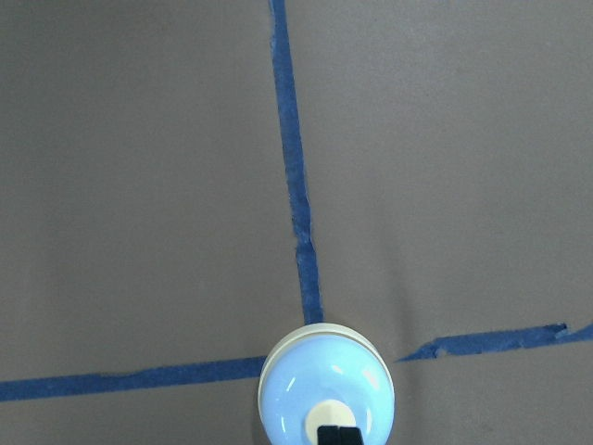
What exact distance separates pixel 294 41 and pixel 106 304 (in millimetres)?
165

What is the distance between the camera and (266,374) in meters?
0.192

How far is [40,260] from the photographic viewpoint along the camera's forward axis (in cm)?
21.7

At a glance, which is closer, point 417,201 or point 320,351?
point 320,351

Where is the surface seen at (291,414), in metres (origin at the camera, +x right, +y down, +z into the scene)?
(-0.003, 0.080, 0.177)

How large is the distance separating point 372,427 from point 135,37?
21.9cm

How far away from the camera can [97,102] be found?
0.221m

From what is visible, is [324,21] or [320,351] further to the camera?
[324,21]

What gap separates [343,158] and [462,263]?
0.080 meters

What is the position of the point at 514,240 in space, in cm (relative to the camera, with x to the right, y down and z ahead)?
(10.9, 1.0, 21.5)

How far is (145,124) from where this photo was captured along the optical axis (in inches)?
8.66

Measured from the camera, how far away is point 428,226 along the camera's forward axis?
21.6 cm

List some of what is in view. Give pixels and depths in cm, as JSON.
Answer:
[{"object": "button", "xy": [325, 412], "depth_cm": 17.2}, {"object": "tape crossing", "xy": [313, 311], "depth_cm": 21.4}]

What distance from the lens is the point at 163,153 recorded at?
0.719 feet

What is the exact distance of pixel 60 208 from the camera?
21.8cm

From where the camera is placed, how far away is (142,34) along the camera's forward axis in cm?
22.2

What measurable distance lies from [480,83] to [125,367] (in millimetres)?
230
